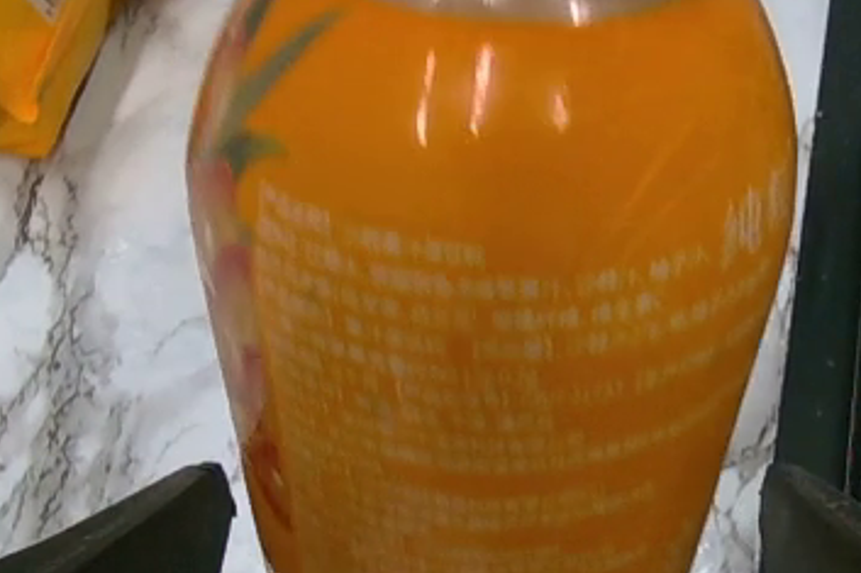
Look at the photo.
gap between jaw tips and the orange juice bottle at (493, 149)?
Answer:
3in.
